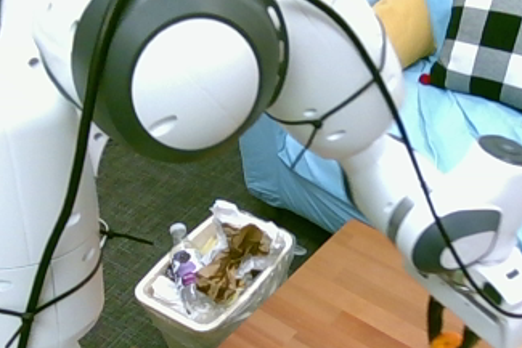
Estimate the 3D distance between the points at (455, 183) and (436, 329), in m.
0.301
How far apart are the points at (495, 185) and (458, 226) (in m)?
0.066
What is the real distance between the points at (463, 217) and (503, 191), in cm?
6.0
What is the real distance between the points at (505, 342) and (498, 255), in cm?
11.8
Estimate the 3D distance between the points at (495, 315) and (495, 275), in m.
0.064
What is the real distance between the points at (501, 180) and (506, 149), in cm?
4.2
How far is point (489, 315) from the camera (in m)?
0.822
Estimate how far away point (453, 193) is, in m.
0.690
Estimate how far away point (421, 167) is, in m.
0.731
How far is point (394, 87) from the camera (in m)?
0.498
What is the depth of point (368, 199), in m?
0.742
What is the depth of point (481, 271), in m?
0.777
